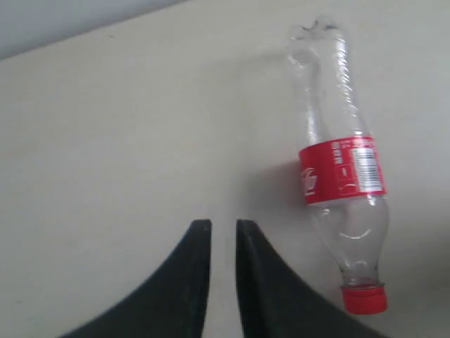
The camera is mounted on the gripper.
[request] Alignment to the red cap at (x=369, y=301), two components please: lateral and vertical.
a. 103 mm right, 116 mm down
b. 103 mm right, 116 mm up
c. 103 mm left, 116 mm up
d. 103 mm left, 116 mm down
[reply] a. 103 mm right, 116 mm down
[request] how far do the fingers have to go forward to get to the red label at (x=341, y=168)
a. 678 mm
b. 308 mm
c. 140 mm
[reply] c. 140 mm
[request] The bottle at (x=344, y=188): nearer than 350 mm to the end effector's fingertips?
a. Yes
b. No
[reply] a. Yes
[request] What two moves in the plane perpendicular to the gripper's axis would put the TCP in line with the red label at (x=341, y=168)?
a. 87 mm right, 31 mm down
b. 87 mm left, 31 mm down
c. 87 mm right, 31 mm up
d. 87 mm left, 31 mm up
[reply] a. 87 mm right, 31 mm down
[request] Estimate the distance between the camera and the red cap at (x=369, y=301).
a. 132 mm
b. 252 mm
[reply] b. 252 mm
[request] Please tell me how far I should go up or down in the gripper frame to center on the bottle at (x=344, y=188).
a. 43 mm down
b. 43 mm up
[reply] a. 43 mm down
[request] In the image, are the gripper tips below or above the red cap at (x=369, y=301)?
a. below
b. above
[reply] b. above
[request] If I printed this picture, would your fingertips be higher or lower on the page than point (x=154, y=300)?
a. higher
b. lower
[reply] a. higher
